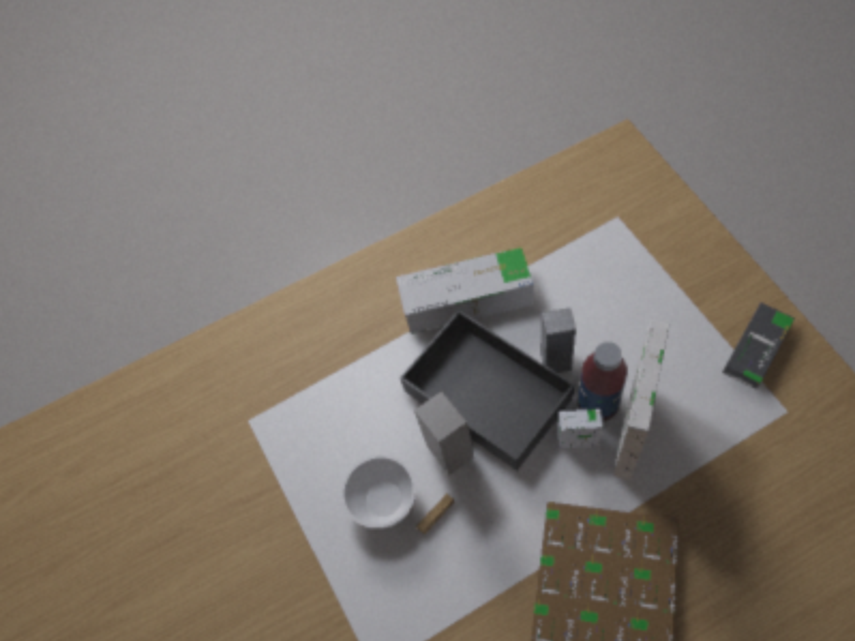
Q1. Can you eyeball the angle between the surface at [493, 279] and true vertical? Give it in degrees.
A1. 89°

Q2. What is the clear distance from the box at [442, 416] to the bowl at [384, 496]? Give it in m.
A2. 0.037 m

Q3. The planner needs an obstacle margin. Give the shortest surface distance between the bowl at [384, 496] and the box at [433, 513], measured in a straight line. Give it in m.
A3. 0.018 m

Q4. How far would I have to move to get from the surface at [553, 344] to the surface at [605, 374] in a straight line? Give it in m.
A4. 0.085 m

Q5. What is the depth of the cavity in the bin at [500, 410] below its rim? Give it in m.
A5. 0.040 m

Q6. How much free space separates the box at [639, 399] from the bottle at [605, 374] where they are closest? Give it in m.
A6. 0.010 m

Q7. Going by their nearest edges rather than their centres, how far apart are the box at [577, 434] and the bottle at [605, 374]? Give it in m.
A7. 0.010 m

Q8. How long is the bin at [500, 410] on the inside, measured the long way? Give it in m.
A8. 0.177 m

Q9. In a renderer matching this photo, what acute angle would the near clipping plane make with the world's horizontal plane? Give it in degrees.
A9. 31°

